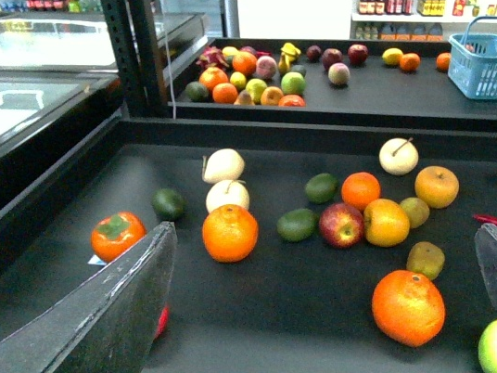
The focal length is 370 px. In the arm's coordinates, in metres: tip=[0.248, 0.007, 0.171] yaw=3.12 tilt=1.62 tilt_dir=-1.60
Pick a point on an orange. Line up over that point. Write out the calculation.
Orange: at (409, 306)
Spot straight below the gripper: below the image
Error right in the image ≈ 0.133 m
Error up in the image ≈ 0.251 m
Image right, in the arm's axes = (cos(yaw), sin(yaw)) = (cos(3.12), sin(3.12)) = (-1.000, 0.022)
Image up, in the arm's axes = (-sin(yaw), cos(yaw)) = (-0.022, -1.000)
Move = error right × image right + error up × image up = 0.133 × (-1.000, 0.022) + 0.251 × (-0.022, -1.000) = (-0.139, -0.248) m
New position = tip + move = (0.248, 0.007) + (-0.139, -0.248) = (0.109, -0.241) m
Length of the move = √((-0.139)² + (-0.248)²) = 0.284 m
Lined up before the move (within 0.02 m)? 0.284 ≥ 0.02, so no
